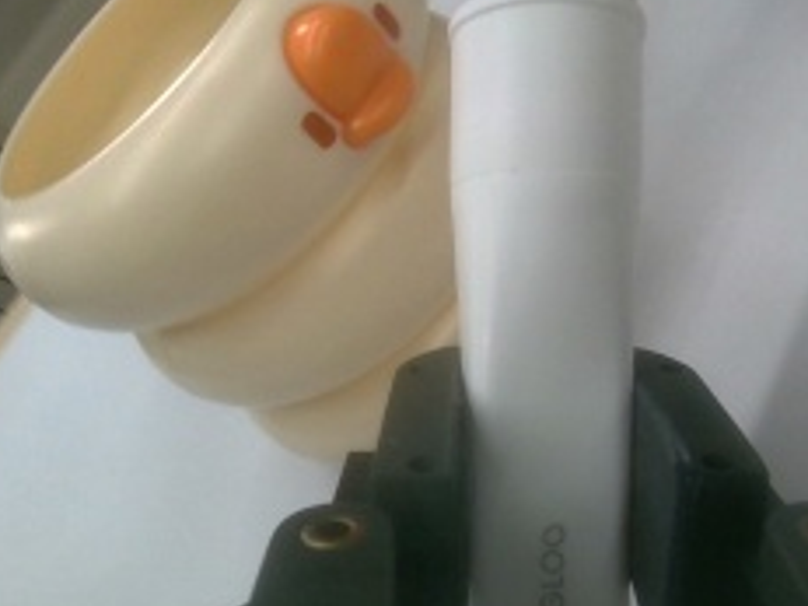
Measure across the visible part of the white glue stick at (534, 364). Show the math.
Physical size ≈ 2.0 cm
Edges: (463, 364), (631, 364)
Size in pixels = 631 − 463 = 168 px
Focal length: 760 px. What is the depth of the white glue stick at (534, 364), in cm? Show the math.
Depth = focal length × physical size / size in pixels = 760 × 2.0 / 168 = 9.0 cm
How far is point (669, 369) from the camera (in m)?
0.10
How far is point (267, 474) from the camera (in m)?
0.22
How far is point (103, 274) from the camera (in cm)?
12.7
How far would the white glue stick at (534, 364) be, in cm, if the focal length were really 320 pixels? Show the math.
Depth = focal length × physical size / size in pixels = 320 × 2.0 / 168 = 3.8 cm
